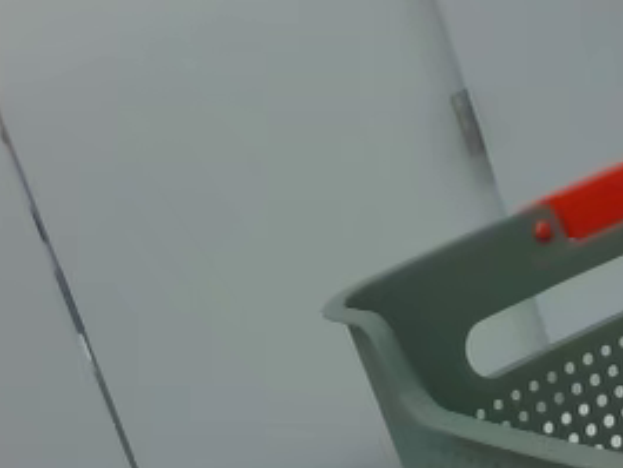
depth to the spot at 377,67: 38.7 inches
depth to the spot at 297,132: 38.5 inches
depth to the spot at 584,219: 25.9 inches
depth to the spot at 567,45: 34.7 inches
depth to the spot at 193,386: 38.6 inches
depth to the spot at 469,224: 39.4 inches
